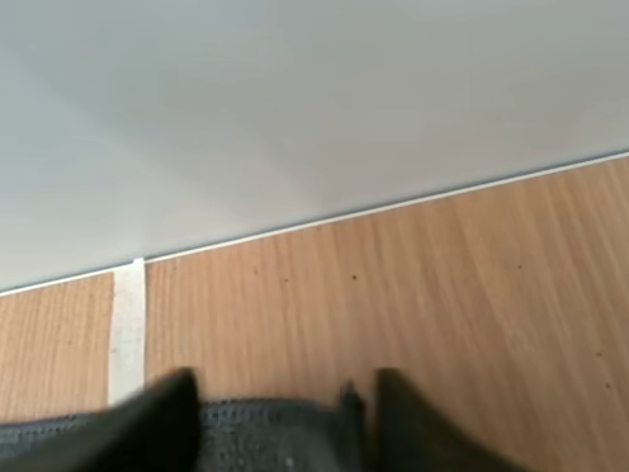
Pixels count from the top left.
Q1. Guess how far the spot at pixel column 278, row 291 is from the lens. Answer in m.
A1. 0.139 m

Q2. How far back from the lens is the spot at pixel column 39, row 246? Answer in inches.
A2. 5.9 in

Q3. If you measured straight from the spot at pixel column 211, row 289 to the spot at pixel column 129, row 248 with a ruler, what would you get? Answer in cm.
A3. 2.9 cm

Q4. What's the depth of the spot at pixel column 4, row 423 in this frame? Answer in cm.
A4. 14.9 cm

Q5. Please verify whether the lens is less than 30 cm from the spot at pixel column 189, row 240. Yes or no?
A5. Yes

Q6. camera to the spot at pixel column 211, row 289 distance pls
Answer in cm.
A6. 14.5 cm

